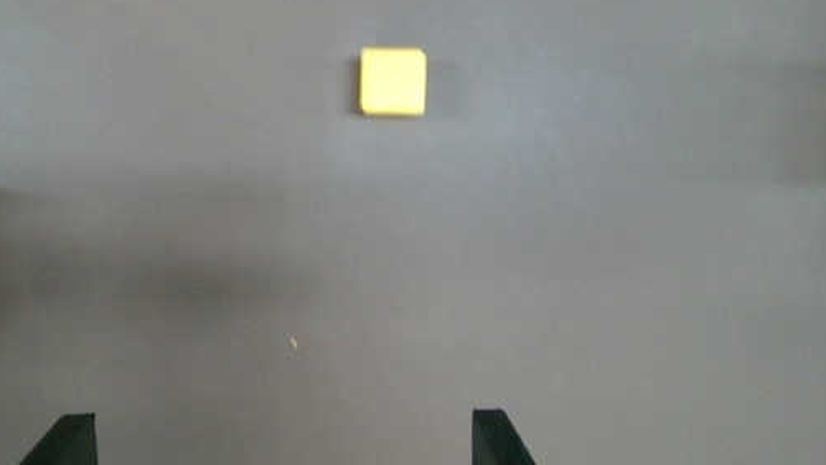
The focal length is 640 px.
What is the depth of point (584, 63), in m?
0.55
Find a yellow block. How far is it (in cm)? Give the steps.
Location: (391, 71)
Endpoints: (393, 48), (393, 114)
Size in the image = 114 - 48 = 66 px
Real size ≈ 5.2 cm
Depth = focal length * real size / size in the image = 640 * 5.2 / 66 = 50.4 cm
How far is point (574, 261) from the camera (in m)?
0.56
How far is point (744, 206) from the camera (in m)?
0.55
